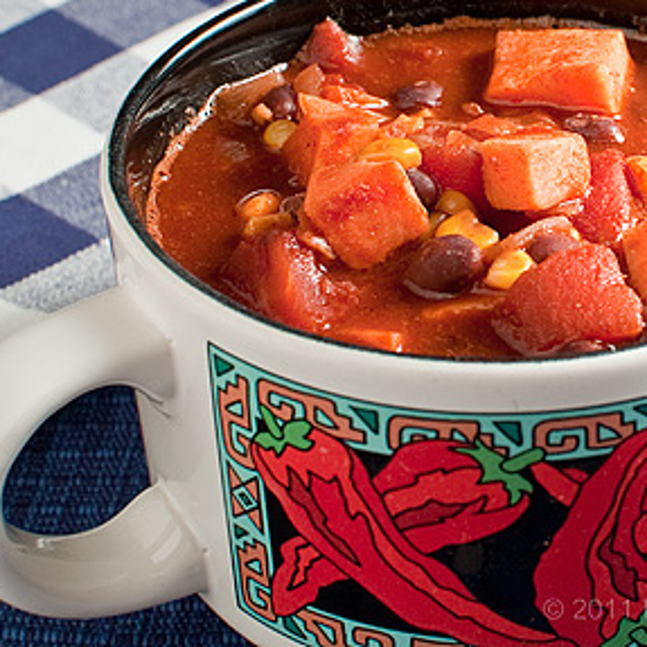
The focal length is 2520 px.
Operator: Looking at the picture, what's the actual width of the black bean at (445, 267) (inches)?
Robot: 0.4
Operator: Measure the diced tomato at (569, 303) for me, longest side. I need it in inches.
Robot: 0.8
